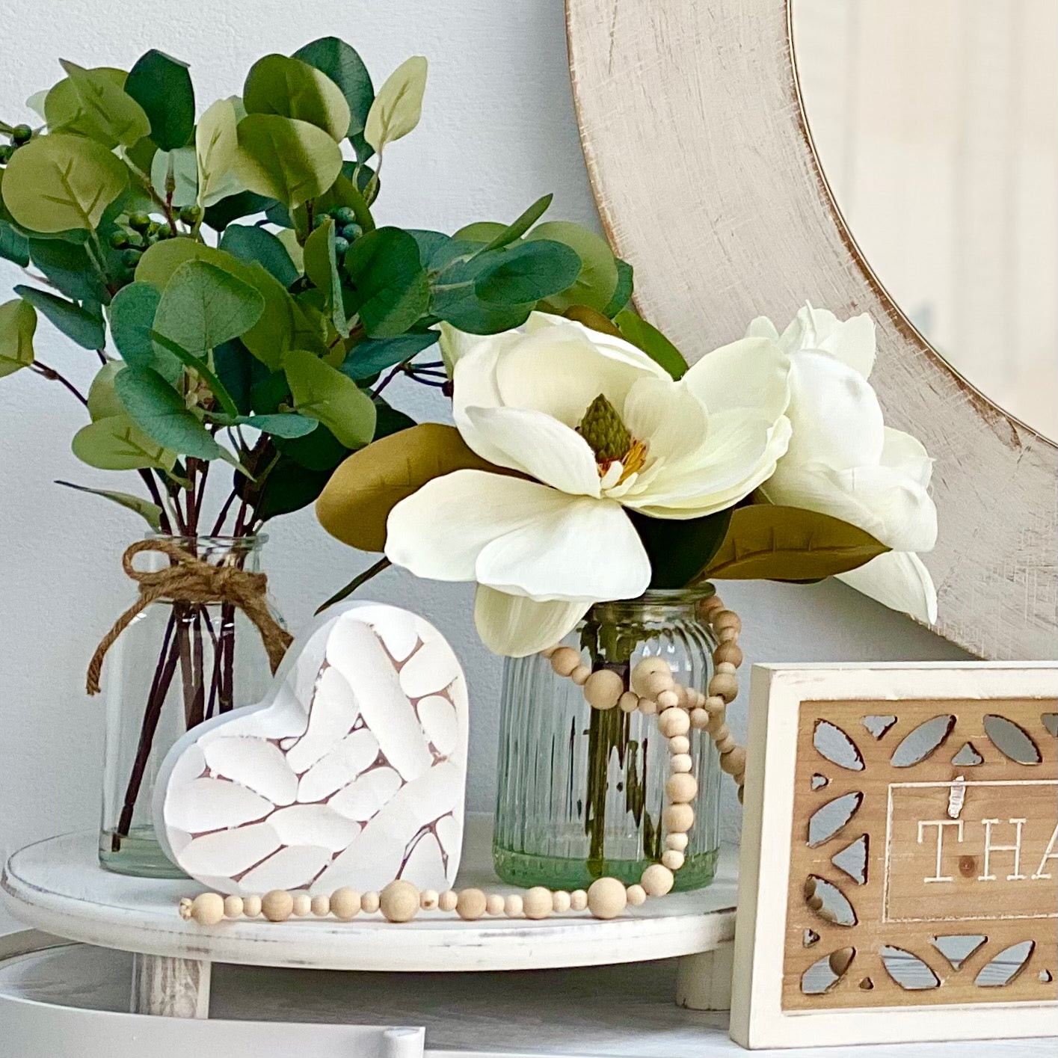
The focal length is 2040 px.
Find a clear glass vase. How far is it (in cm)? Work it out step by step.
Position in the image: (170, 697)
Opposite edges: (109, 869), (229, 538)
Apparent span = √((229 - 109)² + (869 - 538)²) = 352 px
Real span ≈ 17.3 cm
Depth = focal length × real span / apparent span = 2040 × 17.3 / 352 = 100.3 cm
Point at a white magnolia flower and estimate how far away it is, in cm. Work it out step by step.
Position in the image: (580, 478)
Opposite edges: (405, 567), (780, 351)
Apparent span = √((780 - 405)² + (567 - 351)²) = 433 px
Real span ≈ 20.0 cm
Depth = focal length × real span / apparent span = 2040 × 20.0 / 433 = 94.2 cm
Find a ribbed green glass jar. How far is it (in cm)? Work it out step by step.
Position in the image: (601, 756)
Opposite edges: (558, 887), (654, 593)
Apparent span = √((654 - 558)² + (887 - 593)²) = 309 px
Real span ≈ 15.1 cm
Depth = focal length × real span / apparent span = 2040 × 15.1 / 309 = 99.7 cm
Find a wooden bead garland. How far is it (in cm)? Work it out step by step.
Position in the image: (602, 892)
Opposite edges: (200, 924), (734, 696)
Apparent span = √((734 - 200)² + (924 - 696)²) = 581 px
Real span ≈ 27.0 cm
Depth = focal length × real span / apparent span = 2040 × 27.0 / 581 = 94.8 cm
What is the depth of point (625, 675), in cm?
98.1
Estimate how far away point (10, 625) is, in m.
1.204
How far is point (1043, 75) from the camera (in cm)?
120.2
